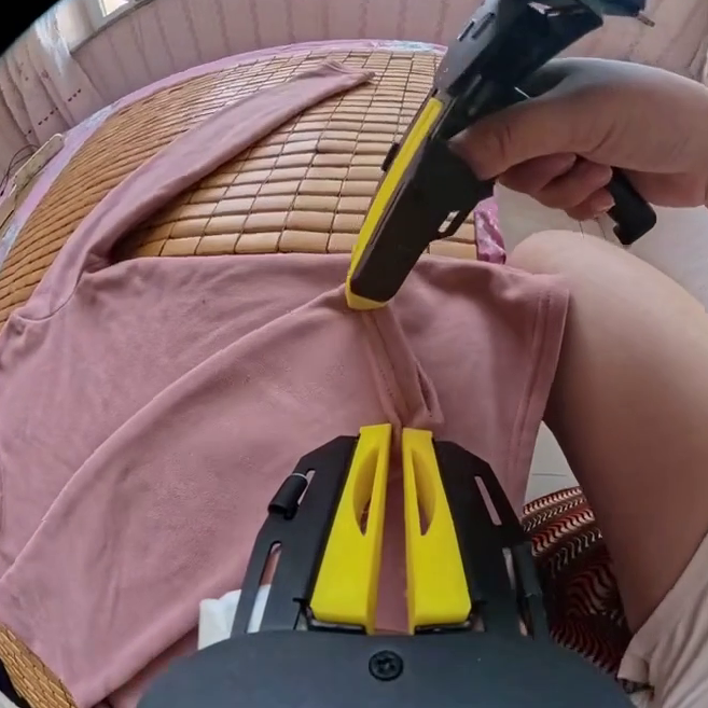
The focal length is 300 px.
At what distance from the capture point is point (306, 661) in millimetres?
35

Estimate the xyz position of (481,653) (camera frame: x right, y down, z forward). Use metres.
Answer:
(0.021, 0.052, 0.032)

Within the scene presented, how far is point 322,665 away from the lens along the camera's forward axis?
3.4 cm

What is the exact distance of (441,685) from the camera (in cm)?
2.8

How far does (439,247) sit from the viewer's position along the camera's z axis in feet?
0.719

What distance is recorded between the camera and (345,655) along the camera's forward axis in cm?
3.6

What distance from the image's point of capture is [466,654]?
32 millimetres

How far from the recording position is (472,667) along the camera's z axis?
1.17 inches

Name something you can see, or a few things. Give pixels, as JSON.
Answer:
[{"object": "shirt", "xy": [199, 418]}]

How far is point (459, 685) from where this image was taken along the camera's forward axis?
1.07 inches
